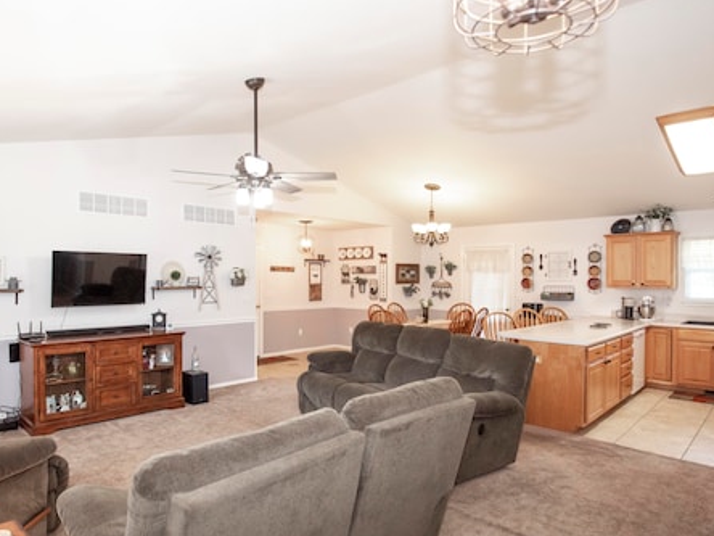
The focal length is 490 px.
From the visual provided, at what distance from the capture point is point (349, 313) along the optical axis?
9.51m

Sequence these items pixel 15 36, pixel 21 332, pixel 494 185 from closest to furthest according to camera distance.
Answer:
1. pixel 15 36
2. pixel 21 332
3. pixel 494 185

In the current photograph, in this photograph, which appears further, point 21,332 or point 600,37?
point 21,332

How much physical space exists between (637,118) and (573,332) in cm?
216

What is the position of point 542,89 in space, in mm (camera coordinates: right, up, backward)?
(1694, 1636, -4640)

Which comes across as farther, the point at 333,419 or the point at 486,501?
the point at 486,501

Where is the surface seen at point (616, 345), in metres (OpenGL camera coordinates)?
(2.70, -0.81, -5.27)

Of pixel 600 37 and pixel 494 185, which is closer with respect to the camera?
pixel 600 37

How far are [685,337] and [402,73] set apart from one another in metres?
4.76

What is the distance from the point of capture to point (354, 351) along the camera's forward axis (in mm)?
5008

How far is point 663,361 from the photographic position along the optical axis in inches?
252

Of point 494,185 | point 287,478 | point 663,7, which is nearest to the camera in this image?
point 287,478

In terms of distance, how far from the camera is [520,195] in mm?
7066

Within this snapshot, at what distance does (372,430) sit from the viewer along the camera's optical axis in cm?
191

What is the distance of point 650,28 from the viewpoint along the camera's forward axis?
383cm

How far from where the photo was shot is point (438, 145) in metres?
6.09

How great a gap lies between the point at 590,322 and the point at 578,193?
1.71 m

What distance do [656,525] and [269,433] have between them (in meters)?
2.63

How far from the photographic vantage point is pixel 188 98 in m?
4.27

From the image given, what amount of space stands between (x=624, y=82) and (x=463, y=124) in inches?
61.4

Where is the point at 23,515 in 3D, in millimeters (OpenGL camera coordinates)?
(-1806, -1339, -2558)

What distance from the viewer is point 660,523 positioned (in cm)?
300

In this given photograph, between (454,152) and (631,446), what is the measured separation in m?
3.67
